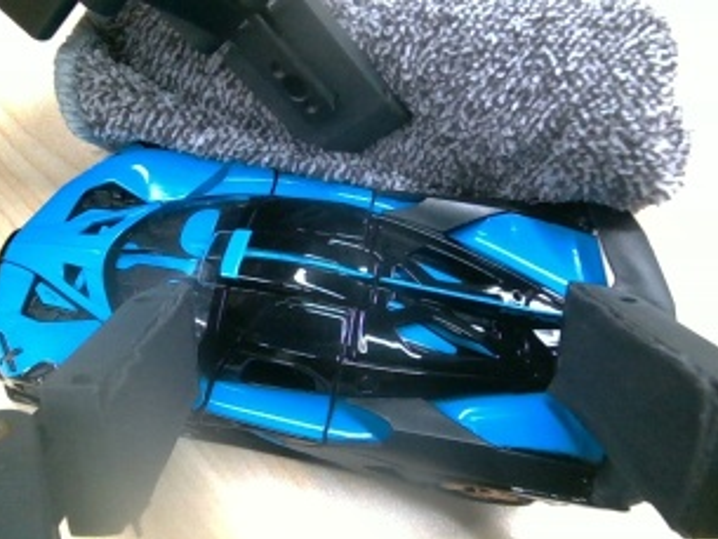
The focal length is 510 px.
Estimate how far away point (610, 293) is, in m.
0.08
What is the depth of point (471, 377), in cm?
10.2
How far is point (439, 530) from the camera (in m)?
0.11
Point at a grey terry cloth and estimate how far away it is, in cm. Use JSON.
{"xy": [530, 78], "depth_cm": 10.6}
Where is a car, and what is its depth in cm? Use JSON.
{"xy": [377, 309], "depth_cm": 10.6}
